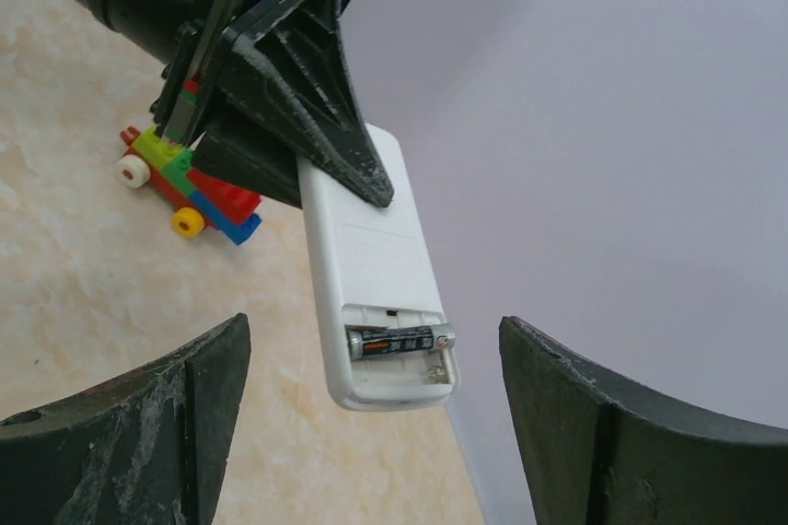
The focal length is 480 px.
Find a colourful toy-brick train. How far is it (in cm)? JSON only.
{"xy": [210, 202], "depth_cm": 43.2}
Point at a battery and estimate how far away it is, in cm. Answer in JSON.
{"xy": [381, 341], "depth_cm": 16.6}
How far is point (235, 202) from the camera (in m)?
0.431
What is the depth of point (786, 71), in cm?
46.1
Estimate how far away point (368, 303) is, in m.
0.172
